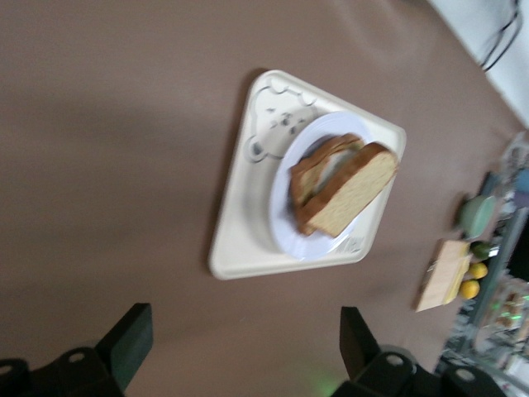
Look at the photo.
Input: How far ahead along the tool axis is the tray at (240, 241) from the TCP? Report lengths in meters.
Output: Approximately 0.265 metres.
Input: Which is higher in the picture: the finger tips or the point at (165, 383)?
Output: The finger tips.
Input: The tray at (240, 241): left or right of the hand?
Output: Left.
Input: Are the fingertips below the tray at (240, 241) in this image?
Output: Yes.
